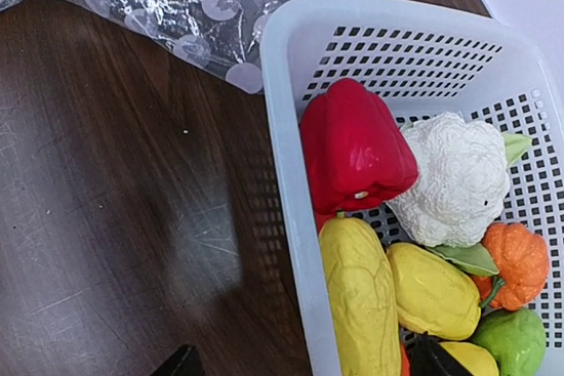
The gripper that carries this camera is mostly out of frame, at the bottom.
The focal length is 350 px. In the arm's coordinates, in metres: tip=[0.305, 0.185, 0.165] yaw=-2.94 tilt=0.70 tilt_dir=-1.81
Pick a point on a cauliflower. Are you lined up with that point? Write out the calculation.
Cauliflower: pixel (454, 200)
Going straight down, the gripper lands at: (232, 296)
Error right in the picture ≈ 0.140 m
Error up in the picture ≈ 0.063 m
Picture right, in the arm's axes = (cos(yaw), sin(yaw)) = (cos(-2.94), sin(-2.94)) = (-0.980, -0.200)
Picture up, in the arm's axes = (-sin(yaw), cos(yaw)) = (0.200, -0.980)
Move = error right × picture right + error up × picture up = 0.140 × (-0.980, -0.200) + 0.063 × (0.200, -0.980) = (-0.125, -0.090) m
Goal = tip + move = (0.305, 0.185) + (-0.125, -0.090) = (0.180, 0.095) m
Length of the move = √((-0.125)² + (-0.090)²) = 0.154 m
Lined up (within 0.02 m)? 0.154 ≥ 0.02, so no
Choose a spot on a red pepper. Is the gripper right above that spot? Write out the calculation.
Red pepper: pixel (361, 164)
Going straight down, the gripper lands at: (232, 296)
Error right in the picture ≈ 0.059 m
Error up in the picture ≈ 0.081 m
Picture right, in the arm's axes = (cos(yaw), sin(yaw)) = (cos(-2.94), sin(-2.94)) = (-0.980, -0.200)
Picture up, in the arm's axes = (-sin(yaw), cos(yaw)) = (0.200, -0.980)
Move = error right × picture right + error up × picture up = 0.059 × (-0.980, -0.200) + 0.081 × (0.200, -0.980) = (-0.042, -0.091) m
Goal = tip + move = (0.305, 0.185) + (-0.042, -0.091) = (0.263, 0.094) m
Length of the move = √((-0.042)² + (-0.091)²) = 0.100 m
Lined up (within 0.02 m)? 0.100 ≥ 0.02, so no
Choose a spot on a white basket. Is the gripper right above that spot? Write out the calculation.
White basket: pixel (434, 59)
Going straight down, the gripper lands at: (232, 296)
Error right in the picture ≈ 0.138 m
Error up in the picture ≈ 0.172 m
Picture right, in the arm's axes = (cos(yaw), sin(yaw)) = (cos(-2.94), sin(-2.94)) = (-0.980, -0.200)
Picture up, in the arm's axes = (-sin(yaw), cos(yaw)) = (0.200, -0.980)
Move = error right × picture right + error up × picture up = 0.138 × (-0.980, -0.200) + 0.172 × (0.200, -0.980) = (-0.101, -0.196) m
Goal = tip + move = (0.305, 0.185) + (-0.101, -0.196) = (0.204, -0.011) m
Length of the move = √((-0.101)² + (-0.196)²) = 0.220 m
Lined up (within 0.02 m)? 0.220 ≥ 0.02, so no
